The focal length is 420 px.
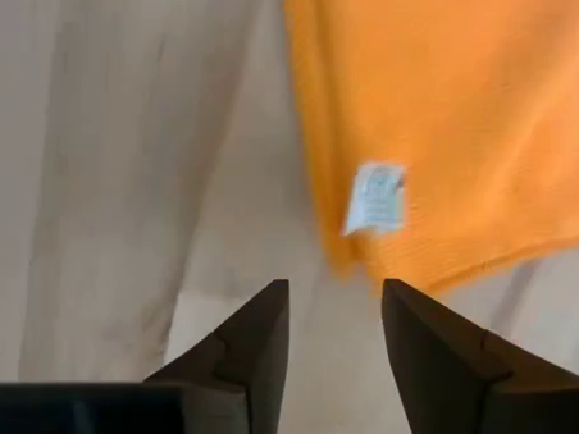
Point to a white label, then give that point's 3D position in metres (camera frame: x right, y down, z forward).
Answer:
(377, 199), at (0.031, -0.006, 0.146)

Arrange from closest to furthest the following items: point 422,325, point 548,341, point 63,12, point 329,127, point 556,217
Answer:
point 422,325
point 63,12
point 329,127
point 556,217
point 548,341

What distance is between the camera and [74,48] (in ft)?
0.38

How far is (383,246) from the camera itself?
5.97 inches

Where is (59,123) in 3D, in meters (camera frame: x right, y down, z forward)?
(-0.066, -0.027, 0.122)

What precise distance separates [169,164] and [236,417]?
0.310 ft

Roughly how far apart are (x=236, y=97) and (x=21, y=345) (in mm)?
108

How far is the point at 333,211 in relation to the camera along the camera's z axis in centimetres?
14.6

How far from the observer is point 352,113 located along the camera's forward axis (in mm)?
136

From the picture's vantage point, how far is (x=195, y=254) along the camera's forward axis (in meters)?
0.14

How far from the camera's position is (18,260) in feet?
0.43

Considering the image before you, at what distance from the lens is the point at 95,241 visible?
0.438ft

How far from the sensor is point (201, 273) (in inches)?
5.67

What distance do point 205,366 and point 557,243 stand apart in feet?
0.54

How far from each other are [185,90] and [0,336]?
0.10m

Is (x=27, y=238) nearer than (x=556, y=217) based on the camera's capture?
Yes

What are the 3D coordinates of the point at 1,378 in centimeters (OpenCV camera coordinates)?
(-9.6, 5.4, 14.1)

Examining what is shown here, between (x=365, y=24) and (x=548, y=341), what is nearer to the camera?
(x=365, y=24)
